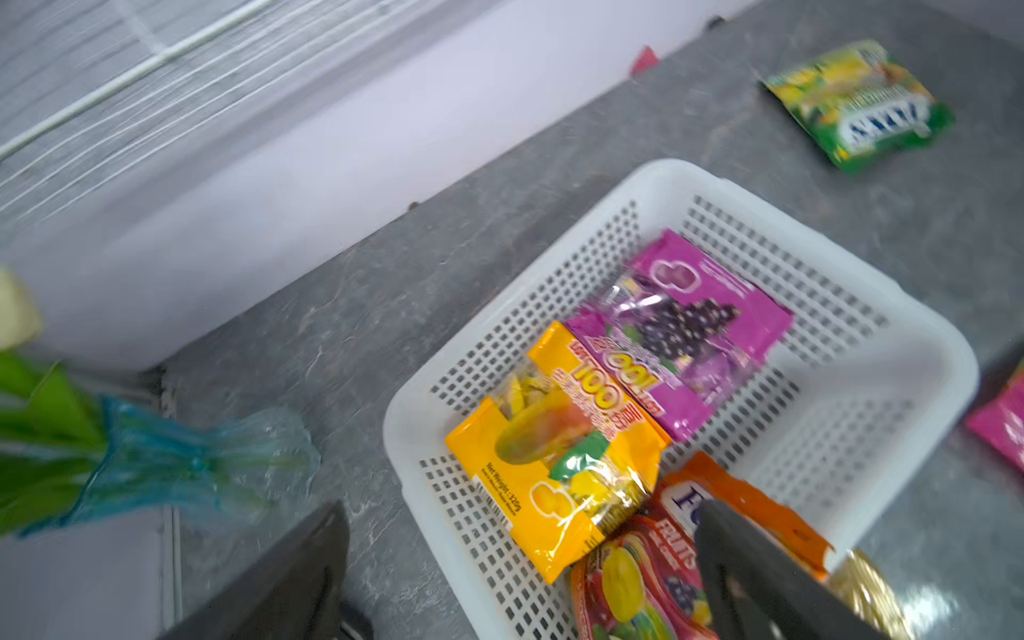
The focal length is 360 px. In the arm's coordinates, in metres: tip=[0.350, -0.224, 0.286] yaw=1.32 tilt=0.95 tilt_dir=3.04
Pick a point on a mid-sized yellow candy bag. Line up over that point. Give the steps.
Mid-sized yellow candy bag: at (560, 445)
Going straight down, the gripper lands at: (571, 510)
Offset right in the picture ≈ -0.005 m
Offset up in the picture ≈ 0.043 m
Picture right, in the arm's axes = (cos(yaw), sin(yaw)) = (cos(1.32), sin(1.32)) = (0.248, 0.969)
Picture up, in the arm's axes = (-sin(yaw), cos(yaw)) = (-0.969, 0.248)
Move = offset right × picture right + offset up × picture up = -0.005 × (0.248, 0.969) + 0.043 × (-0.969, 0.248) = (-0.043, 0.006) m
Target = tip + move = (0.350, -0.224) + (-0.043, 0.006) = (0.307, -0.218) m
Distance to move = √((-0.043)² + 0.006²) = 0.043 m
Already lined up (within 0.02 m)? 0.043 ≥ 0.02, so no
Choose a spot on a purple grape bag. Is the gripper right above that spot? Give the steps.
Purple grape bag: at (680, 329)
Going straight down, the gripper lands at: (571, 510)
Offset right in the picture ≈ 0.103 m
Offset up in the picture ≈ 0.129 m
Picture right, in the arm's axes = (cos(yaw), sin(yaw)) = (cos(1.32), sin(1.32)) = (0.248, 0.969)
Picture up, in the arm's axes = (-sin(yaw), cos(yaw)) = (-0.969, 0.248)
Move = offset right × picture right + offset up × picture up = 0.103 × (0.248, 0.969) + 0.129 × (-0.969, 0.248) = (-0.099, 0.132) m
Target = tip + move = (0.350, -0.224) + (-0.099, 0.132) = (0.251, -0.092) m
Distance to move = √((-0.099)² + 0.132²) = 0.165 m
Lined up (within 0.02 m)? 0.165 ≥ 0.02, so no
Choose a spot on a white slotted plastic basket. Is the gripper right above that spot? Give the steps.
White slotted plastic basket: at (833, 425)
Going straight down, the gripper lands at: (571, 510)
Offset right in the picture ≈ 0.202 m
Offset up in the picture ≈ 0.053 m
Picture right, in the arm's axes = (cos(yaw), sin(yaw)) = (cos(1.32), sin(1.32)) = (0.248, 0.969)
Picture up, in the arm's axes = (-sin(yaw), cos(yaw)) = (-0.969, 0.248)
Move = offset right × picture right + offset up × picture up = 0.202 × (0.248, 0.969) + 0.053 × (-0.969, 0.248) = (-0.001, 0.209) m
Target = tip + move = (0.350, -0.224) + (-0.001, 0.209) = (0.349, -0.015) m
Distance to move = √((-0.001)² + 0.209²) = 0.209 m
Lined up (within 0.02 m)? 0.209 ≥ 0.02, so no
